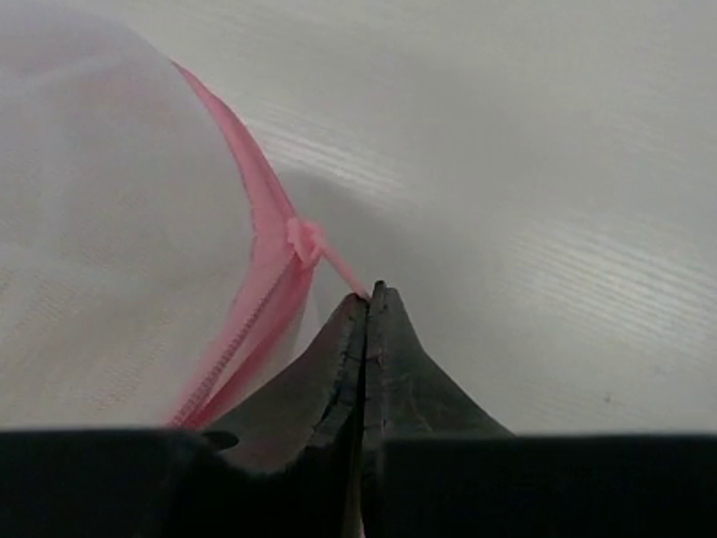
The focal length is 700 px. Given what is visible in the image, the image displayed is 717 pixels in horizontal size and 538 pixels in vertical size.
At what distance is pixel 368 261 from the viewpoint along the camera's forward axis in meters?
0.305

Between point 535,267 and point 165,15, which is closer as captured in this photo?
point 535,267

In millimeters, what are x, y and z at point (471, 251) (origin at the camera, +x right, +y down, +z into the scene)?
(48, -8, 299)

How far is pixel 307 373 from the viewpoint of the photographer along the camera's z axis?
0.098 meters

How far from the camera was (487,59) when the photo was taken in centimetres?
30.0

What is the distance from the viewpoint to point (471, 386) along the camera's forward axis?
297mm

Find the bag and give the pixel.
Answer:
[6,192]

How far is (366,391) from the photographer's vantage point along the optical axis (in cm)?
9.5

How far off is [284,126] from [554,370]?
15.7 centimetres

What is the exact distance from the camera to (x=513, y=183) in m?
0.297

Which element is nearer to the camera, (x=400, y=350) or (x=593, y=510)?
(x=593, y=510)

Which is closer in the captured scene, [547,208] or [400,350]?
[400,350]

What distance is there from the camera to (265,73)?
314mm

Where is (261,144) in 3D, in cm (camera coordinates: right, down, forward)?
(-4.3, -5.6, 31.3)

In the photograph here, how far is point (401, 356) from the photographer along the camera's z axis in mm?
104

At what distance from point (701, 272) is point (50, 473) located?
29.6cm

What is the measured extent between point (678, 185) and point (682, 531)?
0.943ft

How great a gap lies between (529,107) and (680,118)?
64mm
